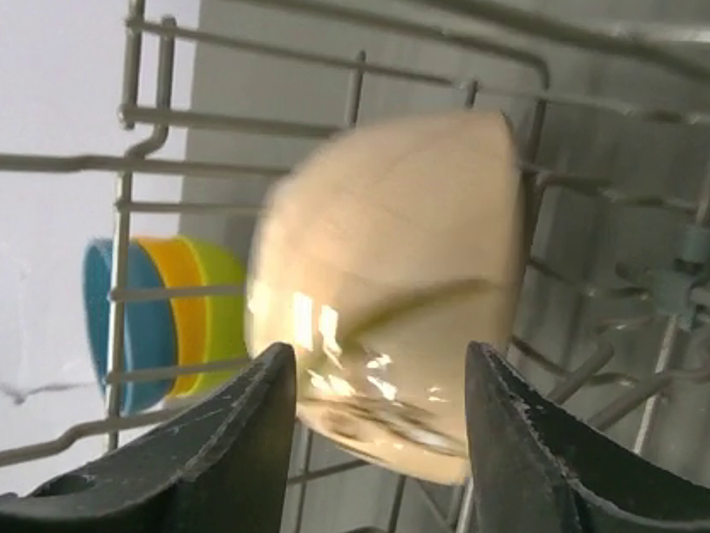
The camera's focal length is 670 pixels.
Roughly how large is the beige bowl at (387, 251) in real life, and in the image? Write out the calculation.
True span ≈ 9.5 cm
Edges: (356, 453), (408, 118)
Span in the image = sqrt((408 - 356)^2 + (453 - 118)^2) = 339 px
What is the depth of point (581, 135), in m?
0.264
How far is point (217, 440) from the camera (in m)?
0.089
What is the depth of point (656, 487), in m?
0.073
